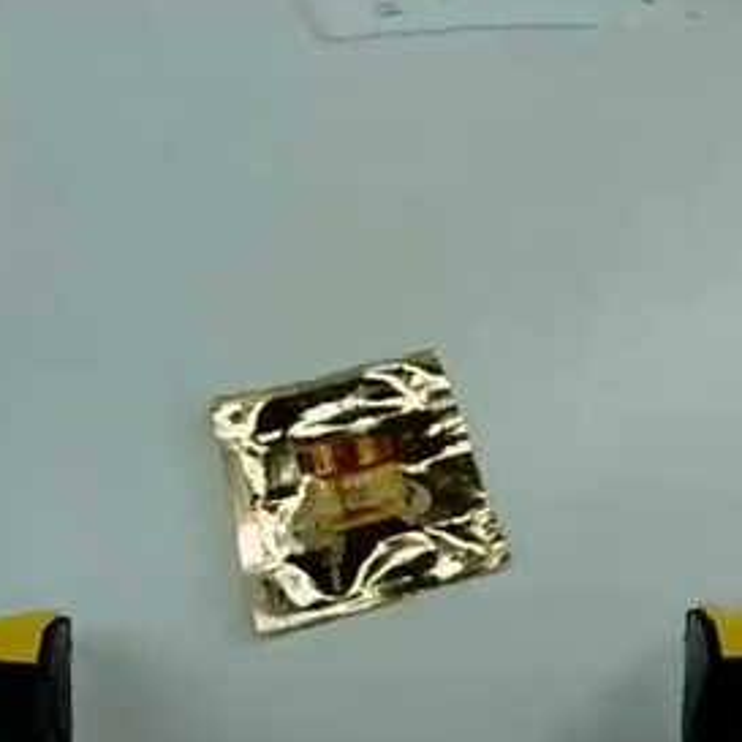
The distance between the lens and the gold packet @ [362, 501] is 14.0 cm.
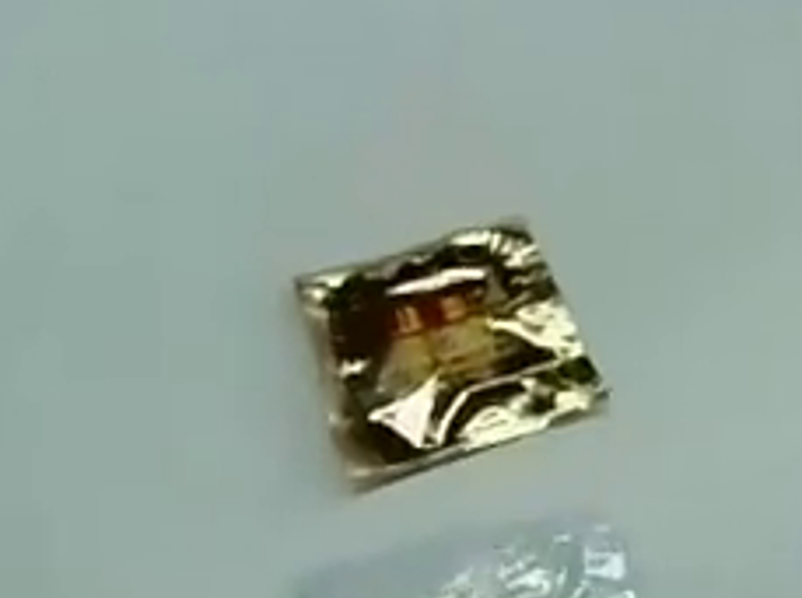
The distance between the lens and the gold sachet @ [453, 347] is 17.9 cm.
